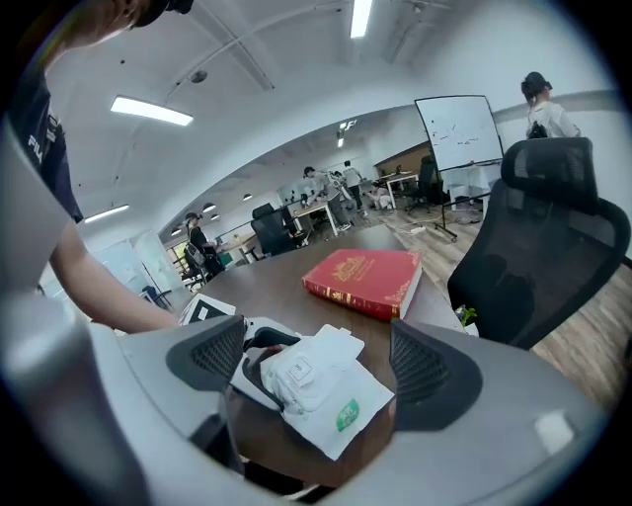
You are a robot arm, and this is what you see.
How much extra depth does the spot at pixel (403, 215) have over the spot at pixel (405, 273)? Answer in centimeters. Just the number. 269.5
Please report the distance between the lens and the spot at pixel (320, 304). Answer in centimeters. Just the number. 36.9
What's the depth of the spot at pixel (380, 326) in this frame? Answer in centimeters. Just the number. 24.5
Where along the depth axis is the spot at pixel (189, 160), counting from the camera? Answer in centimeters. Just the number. 272.0
